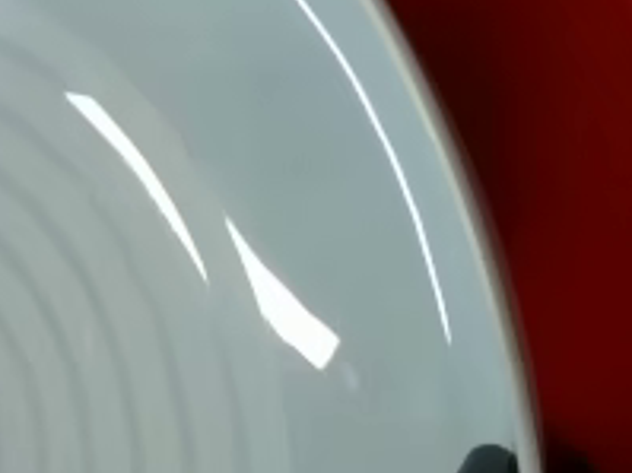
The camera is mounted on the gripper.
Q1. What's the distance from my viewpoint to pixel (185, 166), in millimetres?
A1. 115 mm

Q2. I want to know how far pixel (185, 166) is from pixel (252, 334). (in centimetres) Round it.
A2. 2 cm

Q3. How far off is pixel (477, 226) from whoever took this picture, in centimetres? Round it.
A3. 10 cm

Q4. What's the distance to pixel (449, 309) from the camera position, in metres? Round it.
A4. 0.10 m

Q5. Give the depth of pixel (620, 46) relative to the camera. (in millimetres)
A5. 91 mm

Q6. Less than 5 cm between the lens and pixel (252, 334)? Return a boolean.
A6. false

